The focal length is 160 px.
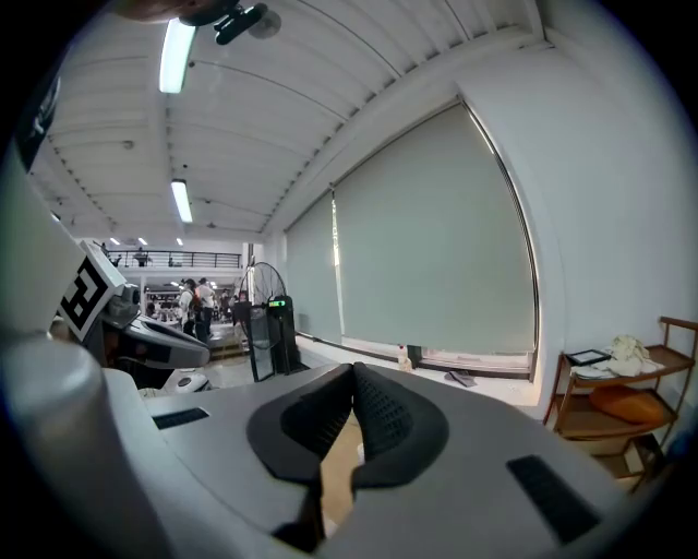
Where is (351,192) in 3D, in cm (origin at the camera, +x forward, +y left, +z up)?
(202.5, 1.6, 112.7)

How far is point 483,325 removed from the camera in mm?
979

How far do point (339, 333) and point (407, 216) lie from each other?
1.69 metres

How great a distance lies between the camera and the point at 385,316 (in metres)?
1.64

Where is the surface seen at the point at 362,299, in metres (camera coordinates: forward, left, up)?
(1.883, -0.111, -0.238)

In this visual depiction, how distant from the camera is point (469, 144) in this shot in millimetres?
965

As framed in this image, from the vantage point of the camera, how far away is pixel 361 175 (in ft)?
6.21

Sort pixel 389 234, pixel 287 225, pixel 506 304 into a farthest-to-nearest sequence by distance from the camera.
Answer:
1. pixel 287 225
2. pixel 389 234
3. pixel 506 304

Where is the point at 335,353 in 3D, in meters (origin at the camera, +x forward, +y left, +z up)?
(2.185, 0.244, -1.031)

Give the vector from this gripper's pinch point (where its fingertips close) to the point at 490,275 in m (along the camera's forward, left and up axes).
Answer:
(0.851, -0.957, 0.076)

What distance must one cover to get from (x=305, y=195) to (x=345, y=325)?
2220 millimetres

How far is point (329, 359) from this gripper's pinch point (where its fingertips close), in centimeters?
214.2

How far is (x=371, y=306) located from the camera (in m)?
1.78

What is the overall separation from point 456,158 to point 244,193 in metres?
3.42

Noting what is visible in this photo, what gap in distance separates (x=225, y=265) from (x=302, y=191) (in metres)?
5.64

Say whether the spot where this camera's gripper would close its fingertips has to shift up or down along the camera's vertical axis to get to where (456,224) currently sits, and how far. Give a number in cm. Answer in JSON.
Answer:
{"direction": "up", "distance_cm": 47.4}

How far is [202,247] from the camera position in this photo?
5551 mm

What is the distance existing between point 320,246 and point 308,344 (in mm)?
1671

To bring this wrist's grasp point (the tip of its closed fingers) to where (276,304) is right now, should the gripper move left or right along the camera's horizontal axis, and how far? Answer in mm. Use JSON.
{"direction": "left", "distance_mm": 712}

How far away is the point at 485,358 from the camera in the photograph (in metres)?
1.05

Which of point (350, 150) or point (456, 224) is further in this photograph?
point (350, 150)

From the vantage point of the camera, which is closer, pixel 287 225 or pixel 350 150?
pixel 350 150

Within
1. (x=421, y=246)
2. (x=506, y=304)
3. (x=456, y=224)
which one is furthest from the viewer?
(x=421, y=246)

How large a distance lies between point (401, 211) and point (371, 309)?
105.8cm

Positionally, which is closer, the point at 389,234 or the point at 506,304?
the point at 506,304

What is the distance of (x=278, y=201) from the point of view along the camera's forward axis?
314.7cm

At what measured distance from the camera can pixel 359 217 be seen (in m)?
1.92
